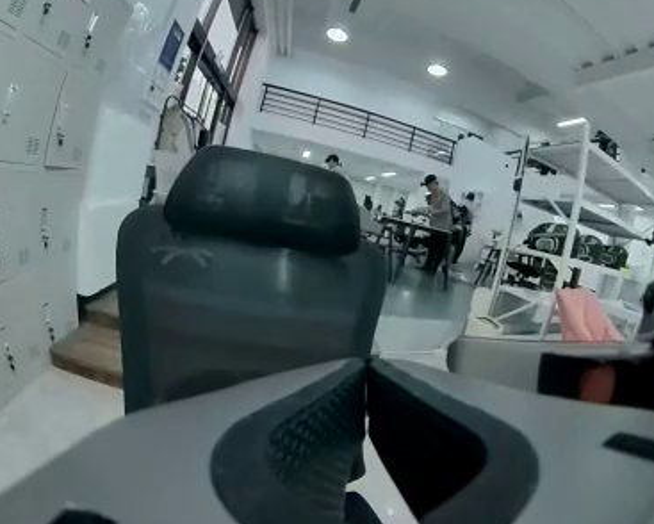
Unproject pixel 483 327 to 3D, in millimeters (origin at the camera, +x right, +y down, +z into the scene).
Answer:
(1201, 536, 1880)

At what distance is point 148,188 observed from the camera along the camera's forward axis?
1891mm

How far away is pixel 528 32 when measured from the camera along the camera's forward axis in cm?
141.2

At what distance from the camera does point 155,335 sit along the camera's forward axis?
0.435 metres

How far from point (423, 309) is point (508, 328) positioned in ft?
2.539

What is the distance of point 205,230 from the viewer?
0.467 meters

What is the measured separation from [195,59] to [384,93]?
3666 millimetres

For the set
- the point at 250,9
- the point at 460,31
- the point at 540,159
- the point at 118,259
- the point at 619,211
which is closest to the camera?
the point at 118,259

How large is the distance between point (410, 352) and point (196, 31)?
4.361m

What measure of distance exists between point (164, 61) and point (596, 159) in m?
3.812

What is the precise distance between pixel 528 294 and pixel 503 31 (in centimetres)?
222.5

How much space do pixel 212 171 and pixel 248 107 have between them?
550.0cm

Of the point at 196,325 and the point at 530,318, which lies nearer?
the point at 196,325

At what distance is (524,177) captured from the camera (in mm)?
1820

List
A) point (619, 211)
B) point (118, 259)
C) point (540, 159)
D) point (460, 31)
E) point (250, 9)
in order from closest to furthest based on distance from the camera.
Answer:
1. point (118, 259)
2. point (460, 31)
3. point (540, 159)
4. point (619, 211)
5. point (250, 9)

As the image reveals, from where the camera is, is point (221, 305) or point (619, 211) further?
point (619, 211)

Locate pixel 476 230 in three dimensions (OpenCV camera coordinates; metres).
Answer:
(2.855, -0.561, 4.651)

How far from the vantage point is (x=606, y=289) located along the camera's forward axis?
2.360 meters

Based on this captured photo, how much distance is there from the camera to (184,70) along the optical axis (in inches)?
115.99

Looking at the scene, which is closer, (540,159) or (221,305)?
(221,305)

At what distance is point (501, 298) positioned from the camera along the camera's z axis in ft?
6.606

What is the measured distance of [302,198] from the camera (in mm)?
495

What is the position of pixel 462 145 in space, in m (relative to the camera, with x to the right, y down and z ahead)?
(2.660, -2.307, 4.609)
